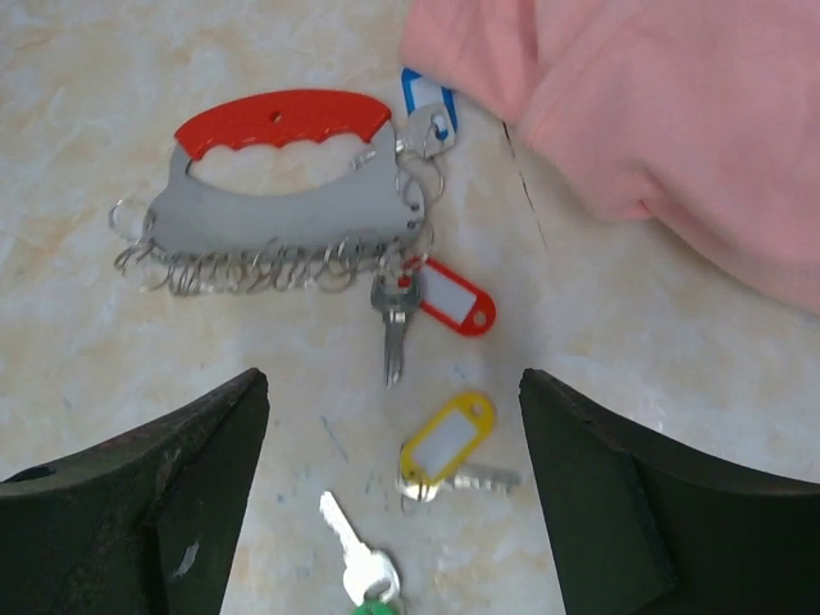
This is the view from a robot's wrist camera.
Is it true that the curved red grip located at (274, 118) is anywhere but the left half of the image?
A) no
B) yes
A)
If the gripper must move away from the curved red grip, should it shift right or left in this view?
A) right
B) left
A)
